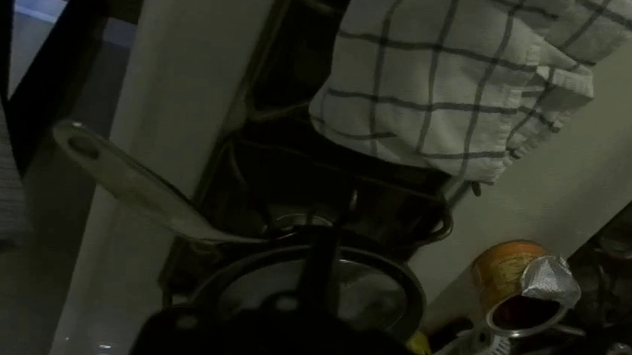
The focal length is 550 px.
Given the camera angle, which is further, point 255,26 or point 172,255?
point 172,255

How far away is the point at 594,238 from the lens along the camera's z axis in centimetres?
55.2

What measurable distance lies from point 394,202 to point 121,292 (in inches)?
10.97

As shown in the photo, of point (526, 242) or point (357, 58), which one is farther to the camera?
point (526, 242)

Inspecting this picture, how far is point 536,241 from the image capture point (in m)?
0.550

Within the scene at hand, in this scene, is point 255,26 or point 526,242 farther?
point 526,242

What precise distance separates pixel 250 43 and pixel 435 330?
43.2 centimetres

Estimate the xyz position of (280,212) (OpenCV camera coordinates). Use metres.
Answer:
(-0.030, 0.031, 0.498)

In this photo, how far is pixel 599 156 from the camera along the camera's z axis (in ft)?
1.552

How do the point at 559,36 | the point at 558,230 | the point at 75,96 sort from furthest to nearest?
the point at 75,96, the point at 558,230, the point at 559,36

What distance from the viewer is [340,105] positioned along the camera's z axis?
35.1cm

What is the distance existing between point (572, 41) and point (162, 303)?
1.407ft

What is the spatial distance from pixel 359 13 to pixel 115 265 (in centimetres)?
34.6

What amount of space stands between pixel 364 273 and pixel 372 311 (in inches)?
2.31

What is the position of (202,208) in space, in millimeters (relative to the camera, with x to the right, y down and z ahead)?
(-96, 27, 490)

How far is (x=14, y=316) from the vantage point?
79.5 centimetres

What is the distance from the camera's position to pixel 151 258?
20.91 inches

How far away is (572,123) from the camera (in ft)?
1.466

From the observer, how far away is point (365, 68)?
0.332m

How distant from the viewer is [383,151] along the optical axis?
0.382m

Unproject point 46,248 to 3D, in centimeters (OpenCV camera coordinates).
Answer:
(-39.6, 10.6, 87.5)

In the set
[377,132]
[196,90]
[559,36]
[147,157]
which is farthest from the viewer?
[147,157]

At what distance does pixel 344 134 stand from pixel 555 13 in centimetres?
15.1
